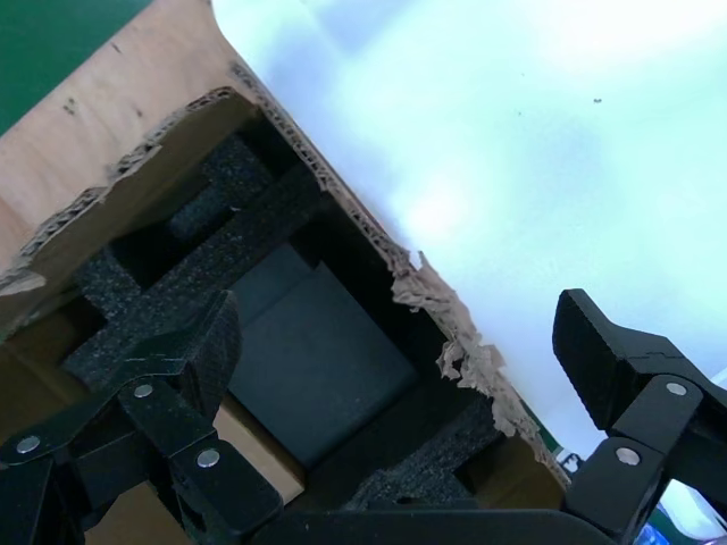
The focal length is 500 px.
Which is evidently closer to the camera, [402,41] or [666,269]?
[402,41]

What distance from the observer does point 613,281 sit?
45.8 cm

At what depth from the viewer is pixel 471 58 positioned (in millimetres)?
375

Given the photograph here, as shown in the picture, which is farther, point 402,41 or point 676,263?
point 676,263

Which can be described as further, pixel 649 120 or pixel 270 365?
pixel 270 365

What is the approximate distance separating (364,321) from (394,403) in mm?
92

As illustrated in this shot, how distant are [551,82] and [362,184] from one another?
16.9 centimetres

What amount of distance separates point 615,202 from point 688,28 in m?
0.143

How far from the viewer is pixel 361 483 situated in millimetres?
452

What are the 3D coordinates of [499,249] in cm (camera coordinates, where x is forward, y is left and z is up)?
(42.9, -11.7, 2.0)

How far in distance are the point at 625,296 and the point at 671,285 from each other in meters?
0.048

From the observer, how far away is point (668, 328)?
486 millimetres

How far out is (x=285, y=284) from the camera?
0.501 metres

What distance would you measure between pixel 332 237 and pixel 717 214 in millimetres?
362

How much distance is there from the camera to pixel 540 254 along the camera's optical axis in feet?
1.432

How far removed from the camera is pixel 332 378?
1.721 feet

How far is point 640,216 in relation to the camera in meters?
0.440

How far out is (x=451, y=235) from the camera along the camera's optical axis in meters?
0.418

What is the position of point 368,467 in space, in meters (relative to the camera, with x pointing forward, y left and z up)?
(0.466, -0.005, -0.185)

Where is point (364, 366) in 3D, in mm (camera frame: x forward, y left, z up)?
(528, 0, -100)

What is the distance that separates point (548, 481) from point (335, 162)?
1.091ft
